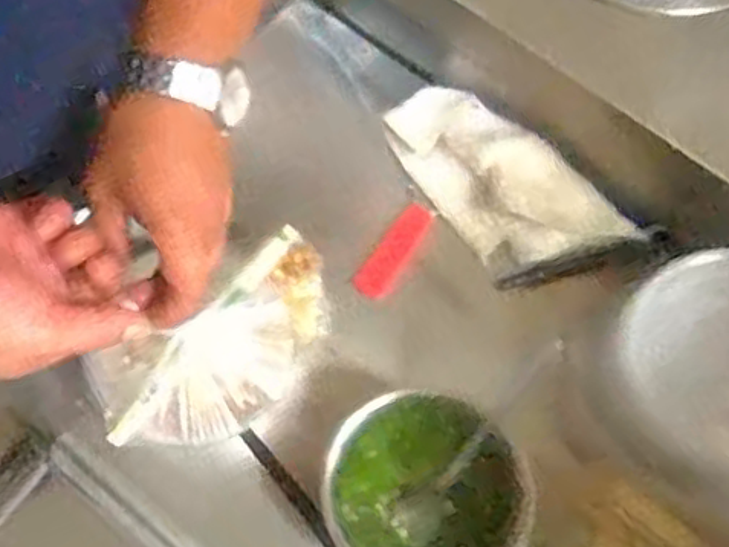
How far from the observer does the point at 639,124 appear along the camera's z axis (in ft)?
2.015

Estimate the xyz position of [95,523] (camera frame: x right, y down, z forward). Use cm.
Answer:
(-19.7, 18.3, 64.8)

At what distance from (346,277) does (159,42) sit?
0.963 feet

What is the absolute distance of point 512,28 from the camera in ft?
2.078

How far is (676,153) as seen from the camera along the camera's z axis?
60.9cm

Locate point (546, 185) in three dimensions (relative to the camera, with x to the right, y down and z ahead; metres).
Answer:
(0.135, -0.066, 0.675)

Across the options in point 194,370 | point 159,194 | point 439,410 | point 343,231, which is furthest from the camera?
point 343,231

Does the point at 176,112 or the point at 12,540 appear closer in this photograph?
the point at 176,112

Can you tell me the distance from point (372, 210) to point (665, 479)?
290 millimetres

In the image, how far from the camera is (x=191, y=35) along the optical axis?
1.477 ft

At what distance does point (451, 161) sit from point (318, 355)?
0.600 ft

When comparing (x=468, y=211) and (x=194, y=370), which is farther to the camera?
(x=468, y=211)

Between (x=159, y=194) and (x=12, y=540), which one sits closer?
(x=159, y=194)

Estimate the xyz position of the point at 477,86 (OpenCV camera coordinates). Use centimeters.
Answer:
(8.9, -14.8, 71.2)

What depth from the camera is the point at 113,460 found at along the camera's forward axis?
2.187ft

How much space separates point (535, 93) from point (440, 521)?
0.316m

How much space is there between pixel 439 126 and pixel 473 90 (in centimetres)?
4.0

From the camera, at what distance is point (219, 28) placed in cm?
45.4

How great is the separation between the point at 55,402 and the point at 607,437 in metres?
0.398

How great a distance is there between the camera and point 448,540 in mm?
608

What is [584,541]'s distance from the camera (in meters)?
0.606

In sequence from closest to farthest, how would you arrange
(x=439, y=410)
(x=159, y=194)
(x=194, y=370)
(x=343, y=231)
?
1. (x=159, y=194)
2. (x=194, y=370)
3. (x=439, y=410)
4. (x=343, y=231)

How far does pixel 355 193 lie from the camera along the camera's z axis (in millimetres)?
725
